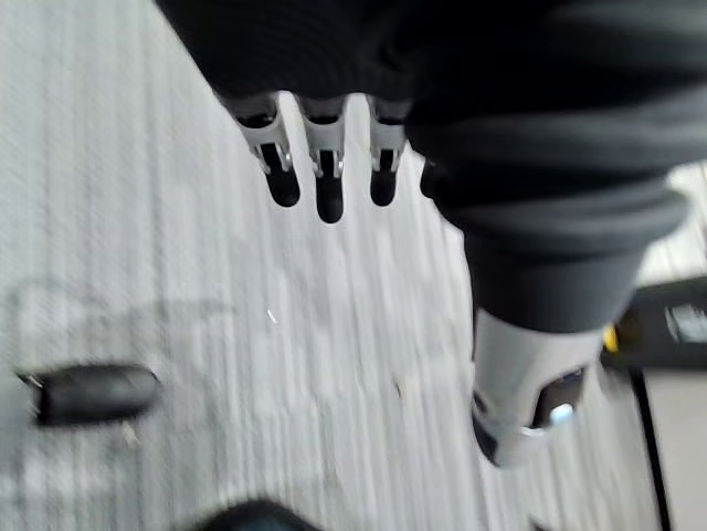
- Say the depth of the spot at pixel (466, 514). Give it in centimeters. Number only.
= 70.6
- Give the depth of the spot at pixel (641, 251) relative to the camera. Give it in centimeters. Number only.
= 5.2
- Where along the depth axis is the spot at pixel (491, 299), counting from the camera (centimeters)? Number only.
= 6.3
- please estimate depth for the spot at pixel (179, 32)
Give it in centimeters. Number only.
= 6.3
